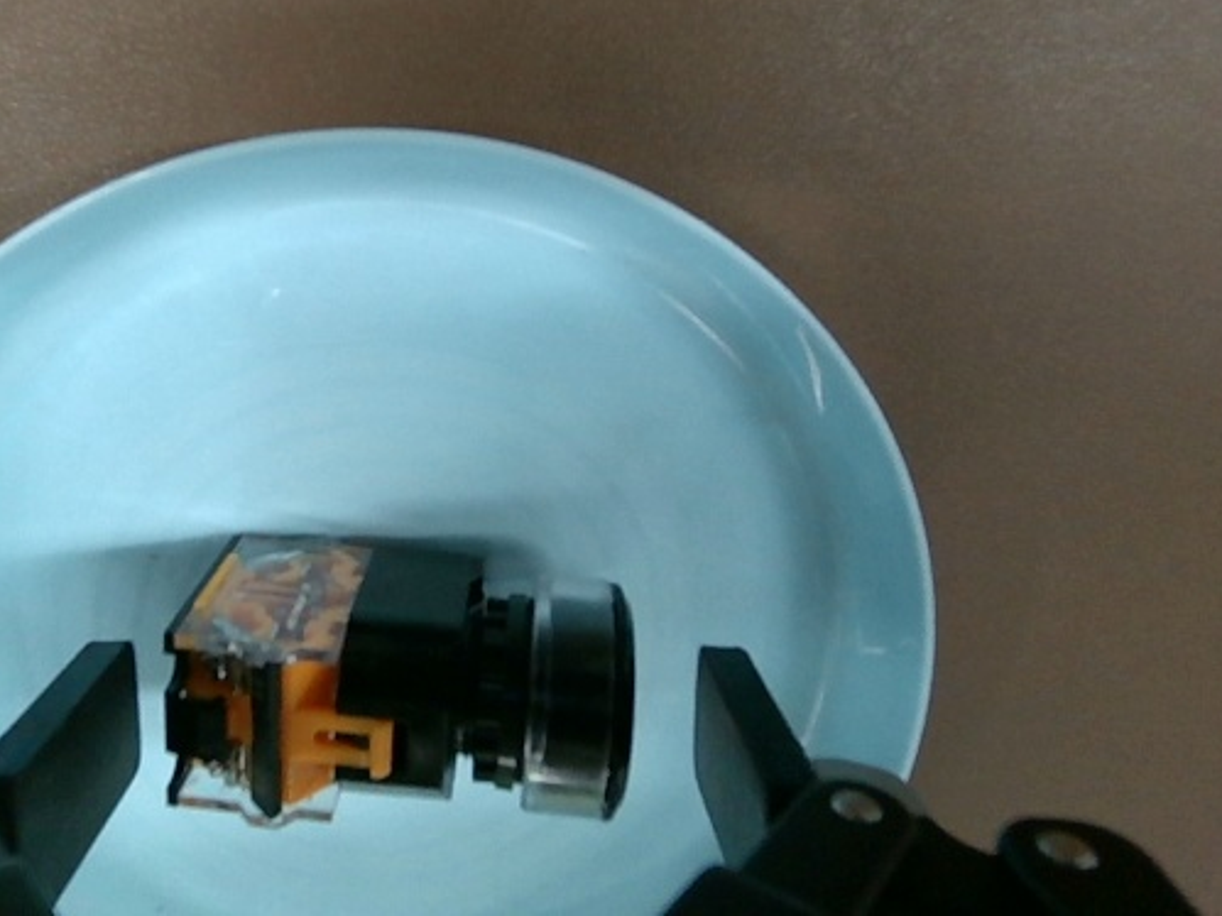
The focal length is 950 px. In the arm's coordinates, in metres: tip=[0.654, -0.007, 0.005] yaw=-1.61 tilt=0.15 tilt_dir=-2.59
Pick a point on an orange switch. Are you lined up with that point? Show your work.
Orange switch: pixel (393, 684)
Where the gripper would land: (415, 697)
Gap right in the picture ~ -0.003 m
Gap up in the picture ~ 0.019 m
Picture right, in the arm's axes = (cos(yaw), sin(yaw)) = (cos(-1.61), sin(-1.61)) = (-0.039, -0.999)
Picture up, in the arm's axes = (-sin(yaw), cos(yaw)) = (0.999, -0.039)
Move = gap right * picture right + gap up * picture up = -0.003 * (-0.039, -0.999) + 0.019 * (0.999, -0.039) = (0.019, 0.002) m
Goal = tip + move = (0.654, -0.007) + (0.019, 0.002) = (0.673, -0.005) m
Length of the move = sqrt(0.019**2 + 0.002**2) = 0.019 m
Lined up (within 0.02 m)? 0.019 < 0.02, so yes
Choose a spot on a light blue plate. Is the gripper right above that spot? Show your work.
Light blue plate: pixel (373, 304)
Where the gripper would land: (415, 697)
Gap right in the picture ~ -0.004 m
Gap up in the picture ~ 0.069 m
Picture right, in the arm's axes = (cos(yaw), sin(yaw)) = (cos(-1.61), sin(-1.61)) = (-0.039, -0.999)
Picture up, in the arm's axes = (-sin(yaw), cos(yaw)) = (0.999, -0.039)
Move = gap right * picture right + gap up * picture up = -0.004 * (-0.039, -0.999) + 0.069 * (0.999, -0.039) = (0.069, 0.001) m
Goal = tip + move = (0.654, -0.007) + (0.069, 0.001) = (0.723, -0.006) m
Length of the move = sqrt(0.069**2 + 0.001**2) = 0.069 m
Lined up (within 0.02 m)? 0.069 >= 0.02, so no
